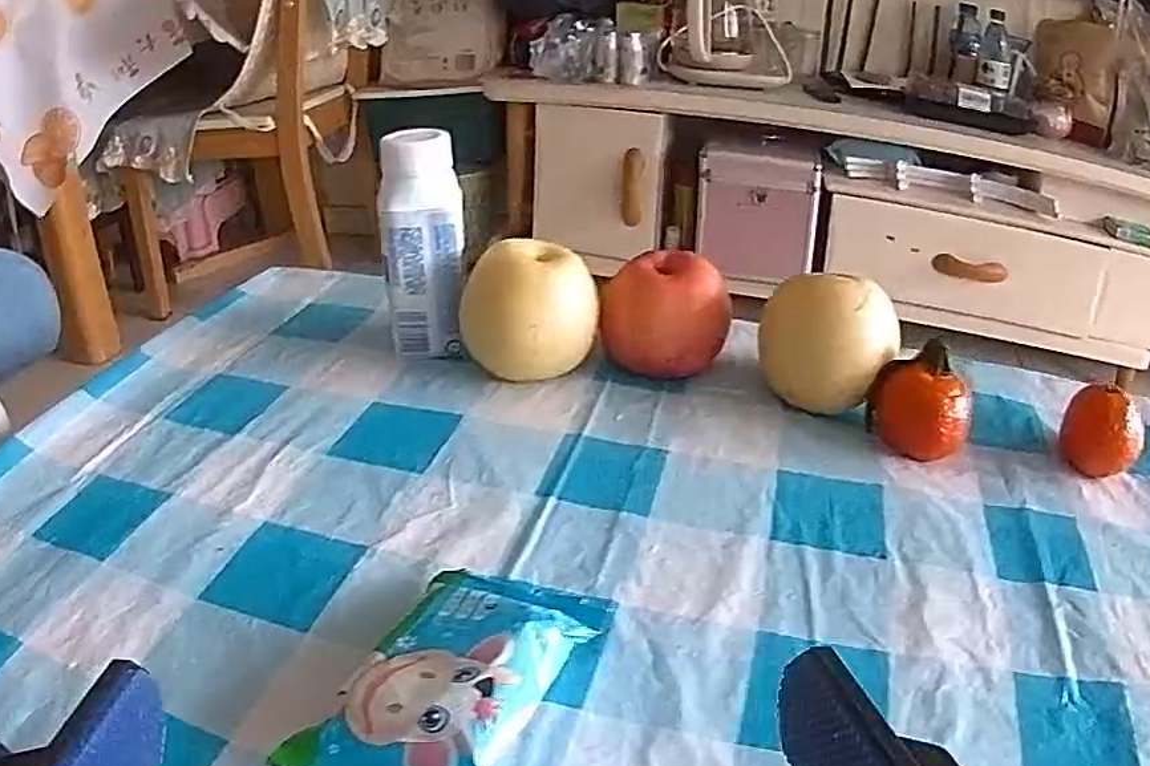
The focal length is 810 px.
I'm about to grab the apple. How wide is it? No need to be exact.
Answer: 8 centimetres
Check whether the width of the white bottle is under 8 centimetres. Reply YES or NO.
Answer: YES
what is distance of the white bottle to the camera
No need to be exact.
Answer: 46 centimetres
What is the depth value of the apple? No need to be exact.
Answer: 43 centimetres
